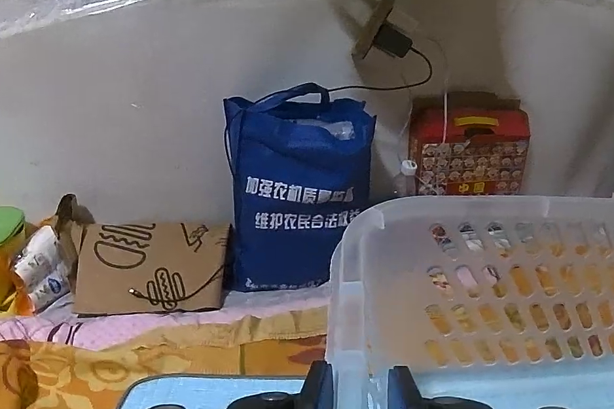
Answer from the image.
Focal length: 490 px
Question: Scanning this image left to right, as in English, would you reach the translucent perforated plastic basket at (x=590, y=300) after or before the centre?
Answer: After.

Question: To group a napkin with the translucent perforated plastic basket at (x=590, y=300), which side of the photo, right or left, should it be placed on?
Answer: Right.

